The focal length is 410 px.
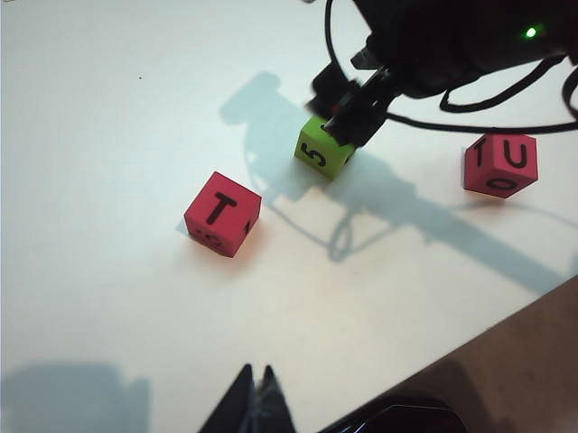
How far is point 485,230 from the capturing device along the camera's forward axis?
0.445 metres

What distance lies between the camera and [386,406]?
1046 millimetres

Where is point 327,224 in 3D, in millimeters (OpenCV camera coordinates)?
(32, 7, 422)

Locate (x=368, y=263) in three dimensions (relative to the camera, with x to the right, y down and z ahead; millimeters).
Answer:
(72, 47, 413)

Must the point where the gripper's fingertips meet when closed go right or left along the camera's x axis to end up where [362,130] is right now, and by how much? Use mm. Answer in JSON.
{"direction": "right", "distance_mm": 57}

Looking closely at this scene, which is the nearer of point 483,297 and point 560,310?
point 483,297

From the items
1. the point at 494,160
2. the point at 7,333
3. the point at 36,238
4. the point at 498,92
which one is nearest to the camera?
the point at 7,333

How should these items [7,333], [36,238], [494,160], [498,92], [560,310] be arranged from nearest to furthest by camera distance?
[7,333] < [36,238] < [494,160] < [498,92] < [560,310]

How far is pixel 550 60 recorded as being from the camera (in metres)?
0.221

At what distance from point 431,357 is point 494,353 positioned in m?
0.913

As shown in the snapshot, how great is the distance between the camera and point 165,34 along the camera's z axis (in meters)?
0.479

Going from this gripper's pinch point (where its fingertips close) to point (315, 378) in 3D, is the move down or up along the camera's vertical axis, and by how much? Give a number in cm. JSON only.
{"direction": "down", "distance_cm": 10.6}

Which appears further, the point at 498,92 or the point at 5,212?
the point at 498,92

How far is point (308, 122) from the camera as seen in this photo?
1.326 ft

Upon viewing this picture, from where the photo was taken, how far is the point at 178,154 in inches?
16.81

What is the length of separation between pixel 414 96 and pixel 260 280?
212 millimetres

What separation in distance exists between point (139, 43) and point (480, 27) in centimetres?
38.5

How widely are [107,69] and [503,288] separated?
482mm

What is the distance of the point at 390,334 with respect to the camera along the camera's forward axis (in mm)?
390

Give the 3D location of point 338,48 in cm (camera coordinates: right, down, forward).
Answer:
(5.1, -21.0, 50.9)

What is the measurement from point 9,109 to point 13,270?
0.562 ft

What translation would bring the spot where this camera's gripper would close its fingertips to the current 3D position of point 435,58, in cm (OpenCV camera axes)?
(9.5, -13.6, 15.9)

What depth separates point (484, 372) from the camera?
1.132 meters

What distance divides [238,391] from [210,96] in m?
0.419

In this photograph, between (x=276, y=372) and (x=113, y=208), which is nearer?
(x=276, y=372)

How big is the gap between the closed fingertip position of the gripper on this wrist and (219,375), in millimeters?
286

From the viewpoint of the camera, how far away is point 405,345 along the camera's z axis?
38.8 centimetres
